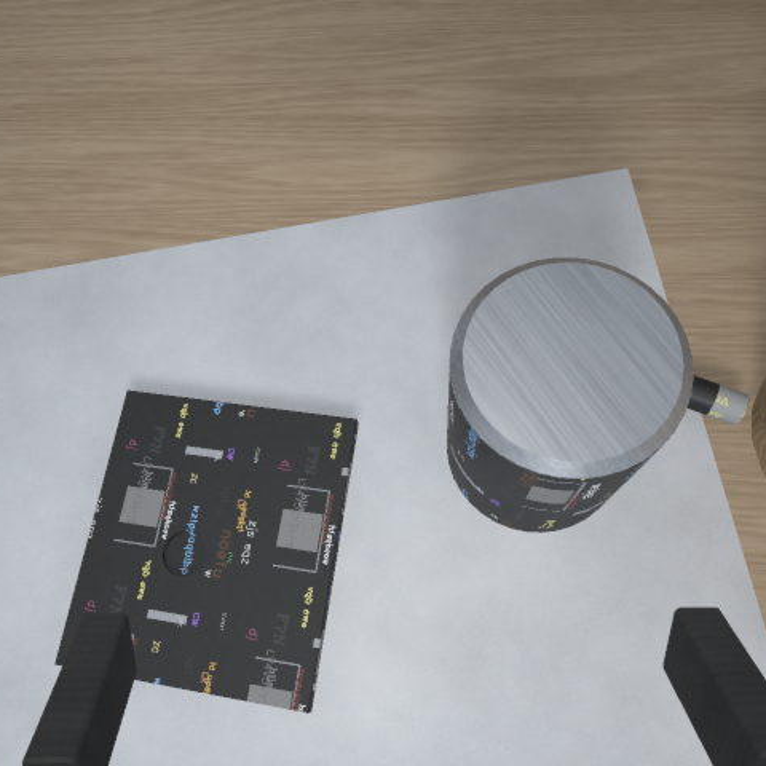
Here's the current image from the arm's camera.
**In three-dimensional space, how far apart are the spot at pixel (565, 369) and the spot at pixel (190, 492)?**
approximately 18 cm

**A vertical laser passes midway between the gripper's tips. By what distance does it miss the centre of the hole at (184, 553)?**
approximately 11 cm

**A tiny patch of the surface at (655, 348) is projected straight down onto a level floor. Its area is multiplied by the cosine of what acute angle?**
approximately 0 degrees

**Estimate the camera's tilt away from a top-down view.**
approximately 20 degrees

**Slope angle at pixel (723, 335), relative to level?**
approximately 0 degrees

